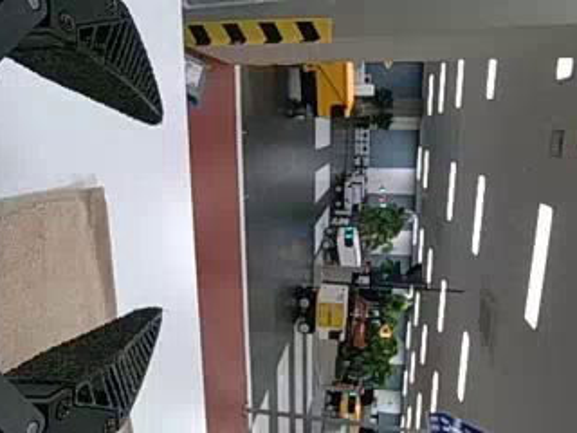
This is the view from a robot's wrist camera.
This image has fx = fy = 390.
(1) Give the depth of the surface at (565,206) relative to the camera. No need to be exact.
Solution: 3.3 metres
(2) Depth estimate for the surface at (568,370), please. No need to be exact.
Solution: 3.1 metres
(3) How far back from the lens is the surface at (100,287)? No need to be exact.
Solution: 0.4 metres
(4) At what distance from the camera does the surface at (314,163) appear? No need to be exact.
Solution: 6.7 metres
(5) Depth-wise, which is further back, the surface at (460,82) or the surface at (291,368)?
Solution: the surface at (460,82)
(6) I need the actual distance from the surface at (314,163) to the surface at (460,82), not the on-screen one. No need to be exact.
Solution: 3.8 metres
